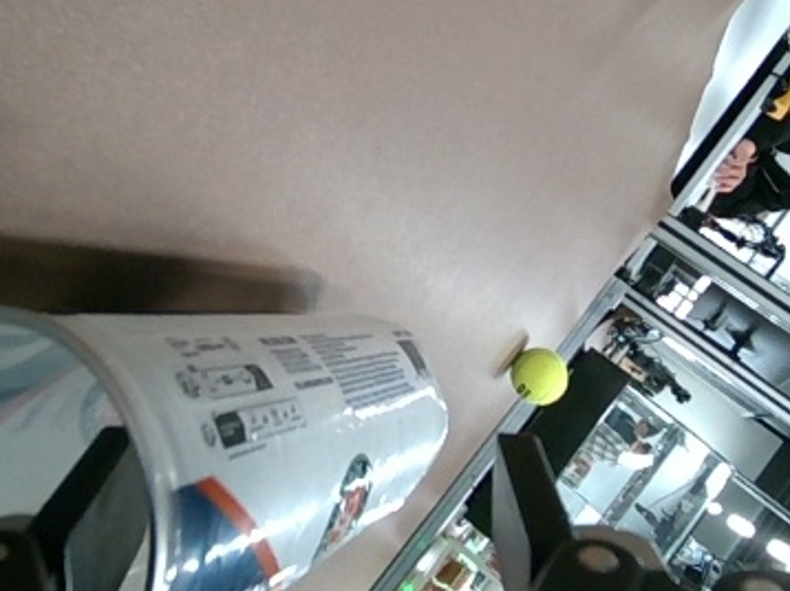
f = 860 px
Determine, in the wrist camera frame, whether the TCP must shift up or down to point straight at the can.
up
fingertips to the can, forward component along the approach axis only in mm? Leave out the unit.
8
